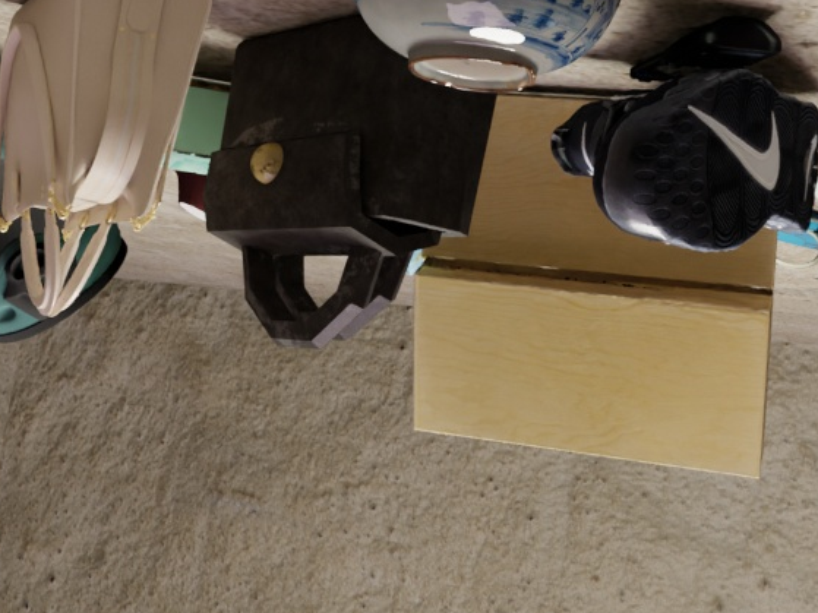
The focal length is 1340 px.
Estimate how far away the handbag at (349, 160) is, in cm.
82.6
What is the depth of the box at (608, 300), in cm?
93.5
